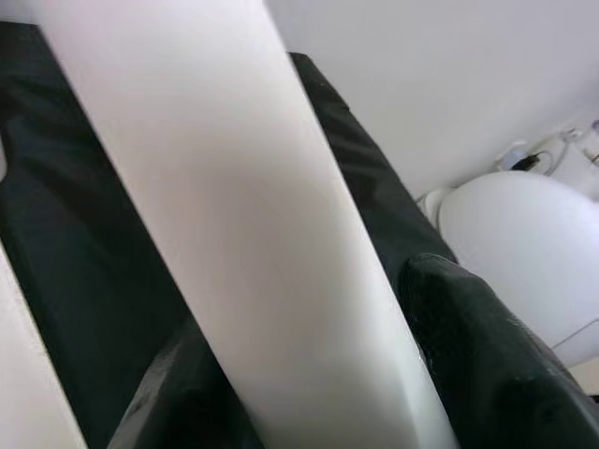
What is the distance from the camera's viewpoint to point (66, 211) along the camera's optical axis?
258mm

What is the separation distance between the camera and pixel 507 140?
0.826 meters

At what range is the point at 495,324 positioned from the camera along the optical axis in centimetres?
6.3

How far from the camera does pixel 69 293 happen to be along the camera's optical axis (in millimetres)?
225

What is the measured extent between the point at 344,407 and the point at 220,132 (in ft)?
0.147

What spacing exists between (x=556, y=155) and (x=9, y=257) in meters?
1.121

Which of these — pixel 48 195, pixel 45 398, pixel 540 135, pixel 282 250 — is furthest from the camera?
pixel 540 135

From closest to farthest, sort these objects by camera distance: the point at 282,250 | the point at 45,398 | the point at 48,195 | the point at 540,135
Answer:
the point at 282,250 < the point at 45,398 < the point at 48,195 < the point at 540,135

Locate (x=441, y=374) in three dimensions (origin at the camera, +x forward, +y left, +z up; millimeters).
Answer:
(65, -24, -26)

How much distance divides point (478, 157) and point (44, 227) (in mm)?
815

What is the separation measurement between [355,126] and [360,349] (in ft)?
1.385

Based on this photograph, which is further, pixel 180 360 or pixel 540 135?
pixel 540 135

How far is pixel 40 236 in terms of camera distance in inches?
9.42

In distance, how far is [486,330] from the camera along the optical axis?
0.202 ft

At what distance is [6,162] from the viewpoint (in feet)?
0.869

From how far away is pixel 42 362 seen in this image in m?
0.197

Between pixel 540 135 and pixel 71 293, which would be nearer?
pixel 71 293

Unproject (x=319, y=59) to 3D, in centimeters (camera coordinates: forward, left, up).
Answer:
(43.6, -1.7, 18.9)

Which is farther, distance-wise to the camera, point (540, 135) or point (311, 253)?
point (540, 135)

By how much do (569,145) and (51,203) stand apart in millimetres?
1091

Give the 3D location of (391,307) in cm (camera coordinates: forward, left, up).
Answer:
(6.5, -1.5, -1.4)

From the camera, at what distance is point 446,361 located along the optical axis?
6.5cm

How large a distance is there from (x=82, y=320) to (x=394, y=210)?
0.279 meters
